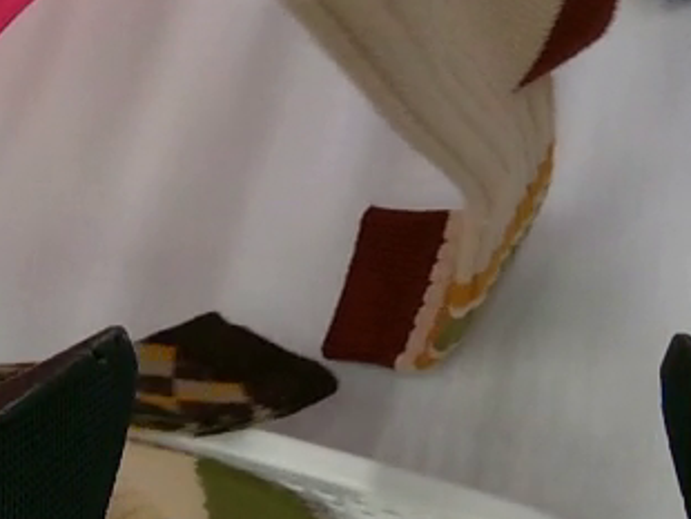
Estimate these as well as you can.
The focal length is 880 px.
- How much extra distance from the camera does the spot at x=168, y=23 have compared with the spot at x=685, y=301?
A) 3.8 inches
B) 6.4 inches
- B) 6.4 inches
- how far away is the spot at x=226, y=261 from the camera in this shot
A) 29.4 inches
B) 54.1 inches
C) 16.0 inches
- C) 16.0 inches
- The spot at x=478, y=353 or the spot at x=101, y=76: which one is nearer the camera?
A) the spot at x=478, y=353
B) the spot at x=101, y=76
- A) the spot at x=478, y=353
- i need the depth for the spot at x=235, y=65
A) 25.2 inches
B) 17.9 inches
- B) 17.9 inches
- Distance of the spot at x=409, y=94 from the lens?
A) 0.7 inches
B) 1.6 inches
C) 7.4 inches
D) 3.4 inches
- C) 7.4 inches
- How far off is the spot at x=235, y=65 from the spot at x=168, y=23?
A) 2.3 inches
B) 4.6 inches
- A) 2.3 inches
